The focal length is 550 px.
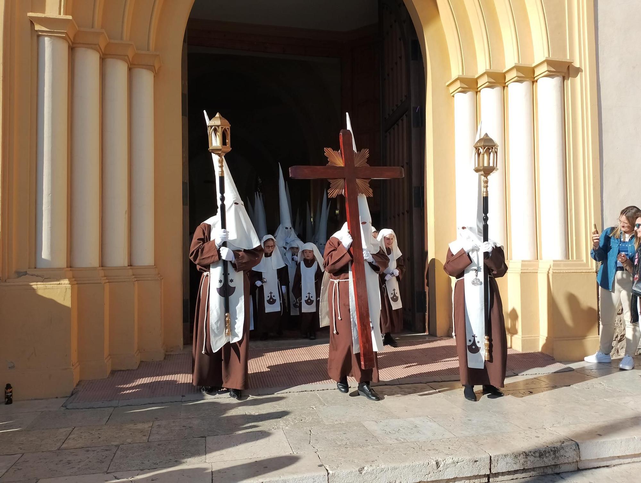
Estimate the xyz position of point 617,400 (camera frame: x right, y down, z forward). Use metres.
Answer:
(2.53, 1.36, 4.69)

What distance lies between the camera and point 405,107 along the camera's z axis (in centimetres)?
823

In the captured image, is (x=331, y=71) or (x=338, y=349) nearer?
(x=338, y=349)

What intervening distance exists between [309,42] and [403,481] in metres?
10.7

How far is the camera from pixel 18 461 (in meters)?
3.51

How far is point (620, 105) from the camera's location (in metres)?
6.87

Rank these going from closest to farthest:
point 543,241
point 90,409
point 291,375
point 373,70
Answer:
point 90,409
point 291,375
point 543,241
point 373,70

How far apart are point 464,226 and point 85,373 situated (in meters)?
3.90

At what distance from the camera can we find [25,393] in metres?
5.00

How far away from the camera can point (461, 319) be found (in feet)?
15.9

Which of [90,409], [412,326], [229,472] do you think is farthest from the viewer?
[412,326]

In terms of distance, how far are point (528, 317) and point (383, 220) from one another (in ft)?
10.9

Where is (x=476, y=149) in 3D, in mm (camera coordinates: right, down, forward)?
(1394, -823, 4930)

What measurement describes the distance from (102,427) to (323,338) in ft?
13.8

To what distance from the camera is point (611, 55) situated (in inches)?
271

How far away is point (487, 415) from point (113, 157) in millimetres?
4545

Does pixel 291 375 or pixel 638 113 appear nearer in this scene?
pixel 291 375

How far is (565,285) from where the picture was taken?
646 cm

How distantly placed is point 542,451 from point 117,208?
4702 mm

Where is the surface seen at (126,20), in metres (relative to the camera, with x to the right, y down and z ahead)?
(-2.15, -2.45, 6.10)

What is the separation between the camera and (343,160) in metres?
4.84

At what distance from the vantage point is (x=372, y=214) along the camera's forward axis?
34.6 ft

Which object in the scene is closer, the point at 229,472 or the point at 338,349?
the point at 229,472
